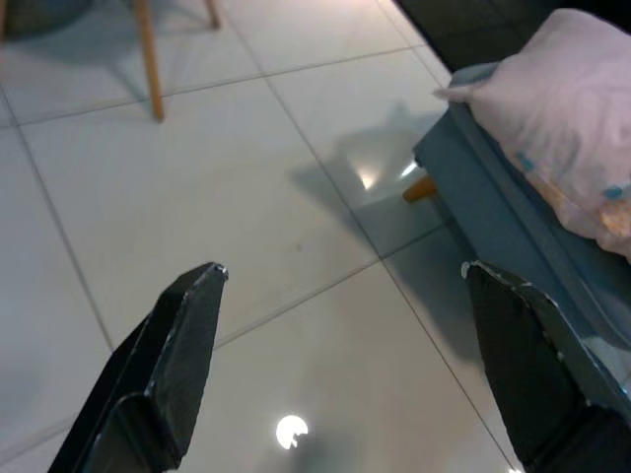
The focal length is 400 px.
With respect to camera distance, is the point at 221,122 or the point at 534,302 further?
the point at 221,122

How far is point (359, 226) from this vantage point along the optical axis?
976mm

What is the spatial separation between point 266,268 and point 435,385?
44.1 centimetres

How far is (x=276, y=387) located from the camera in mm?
768

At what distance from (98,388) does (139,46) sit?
3.655ft

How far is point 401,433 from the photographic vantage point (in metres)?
0.807

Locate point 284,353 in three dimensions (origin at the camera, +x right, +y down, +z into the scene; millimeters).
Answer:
(-69, 228, 795)

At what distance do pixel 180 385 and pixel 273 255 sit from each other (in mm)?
790

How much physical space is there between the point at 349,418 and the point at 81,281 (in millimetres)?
563

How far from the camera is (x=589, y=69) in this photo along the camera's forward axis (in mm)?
581

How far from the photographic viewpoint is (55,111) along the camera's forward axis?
837 mm

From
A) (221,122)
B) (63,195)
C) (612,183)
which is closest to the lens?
(612,183)

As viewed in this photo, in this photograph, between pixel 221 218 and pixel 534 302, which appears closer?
pixel 534 302

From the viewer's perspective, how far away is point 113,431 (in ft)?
0.208

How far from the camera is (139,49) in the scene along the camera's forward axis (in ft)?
3.210

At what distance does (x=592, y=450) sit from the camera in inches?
2.74

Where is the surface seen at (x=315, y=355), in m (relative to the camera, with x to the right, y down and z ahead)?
(-0.007, 0.237, 0.813)
